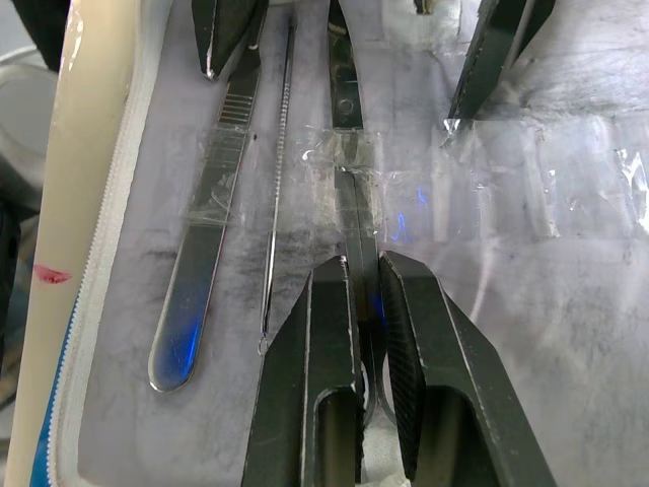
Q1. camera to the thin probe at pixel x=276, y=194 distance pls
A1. 10.6cm

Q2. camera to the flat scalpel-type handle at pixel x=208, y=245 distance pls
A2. 10.1cm

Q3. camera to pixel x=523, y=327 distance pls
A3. 9.8cm

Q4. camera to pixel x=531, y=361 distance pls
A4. 9.6cm

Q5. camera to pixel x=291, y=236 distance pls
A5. 10.3cm

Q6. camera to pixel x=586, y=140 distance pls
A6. 11.2cm

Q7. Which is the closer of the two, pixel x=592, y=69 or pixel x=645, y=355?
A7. Pixel x=645, y=355

